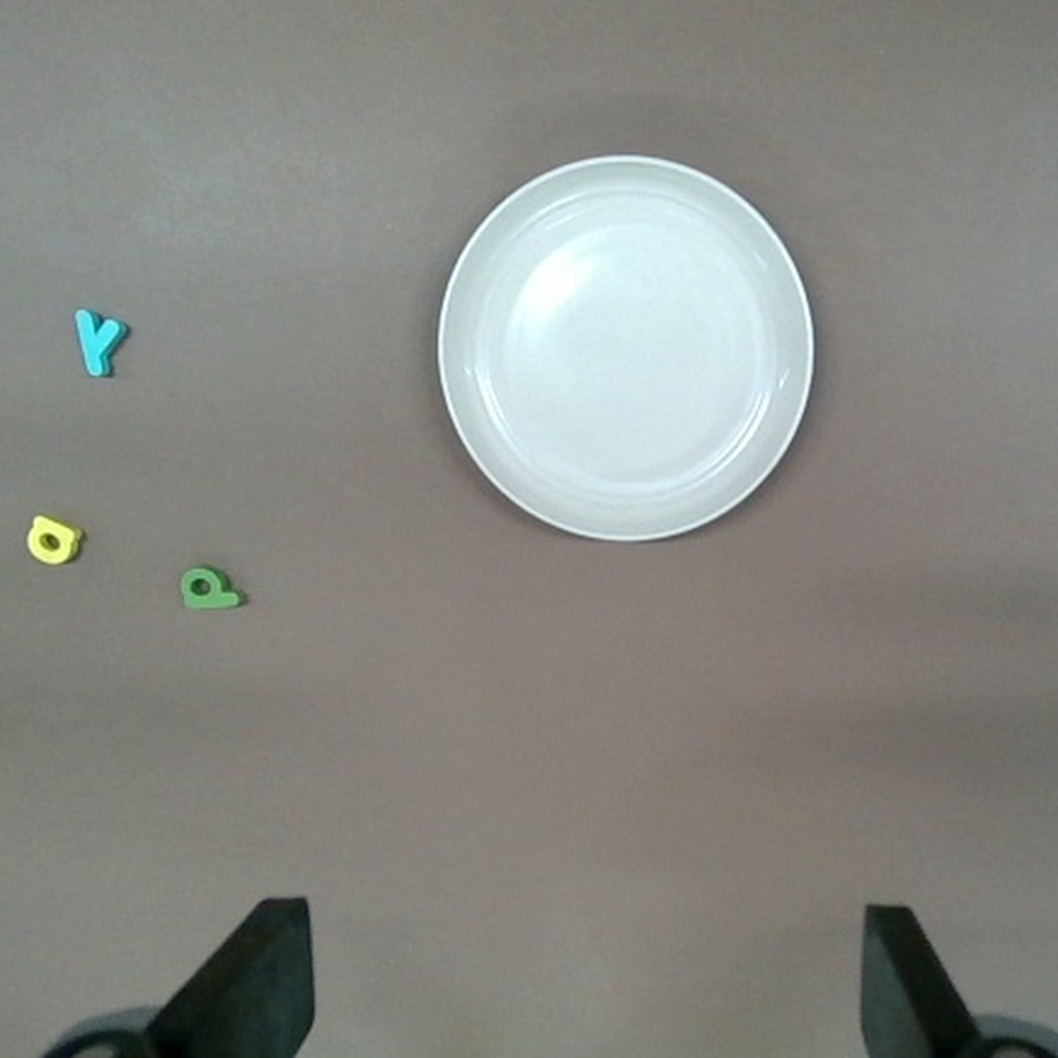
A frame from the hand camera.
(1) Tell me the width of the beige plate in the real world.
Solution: approx. 200mm
